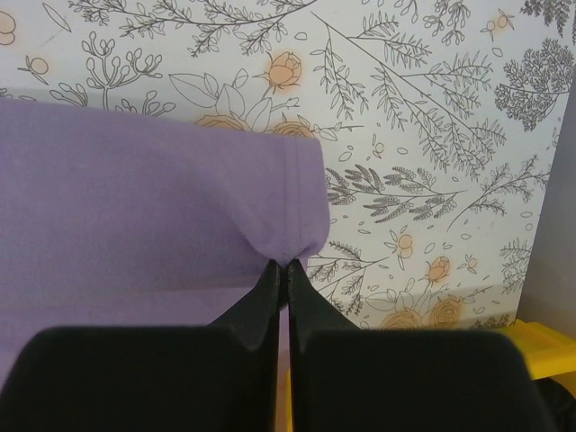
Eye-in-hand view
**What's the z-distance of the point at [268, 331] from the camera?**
It's 7.7 cm away.

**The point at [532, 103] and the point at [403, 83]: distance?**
That's roughly 10.5 cm.

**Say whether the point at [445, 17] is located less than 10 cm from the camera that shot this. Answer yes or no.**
no

